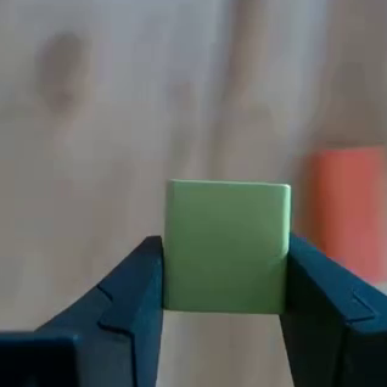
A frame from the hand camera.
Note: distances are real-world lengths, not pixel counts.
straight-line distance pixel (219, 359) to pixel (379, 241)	8.7 centimeters.
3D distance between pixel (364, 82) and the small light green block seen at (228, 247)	13.6 centimeters.
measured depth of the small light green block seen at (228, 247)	9.0 centimeters.
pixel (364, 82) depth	18.6 centimeters.
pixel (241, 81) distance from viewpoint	17.1 centimeters.
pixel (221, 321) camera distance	17.3 centimeters.
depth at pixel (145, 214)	16.2 centimeters.
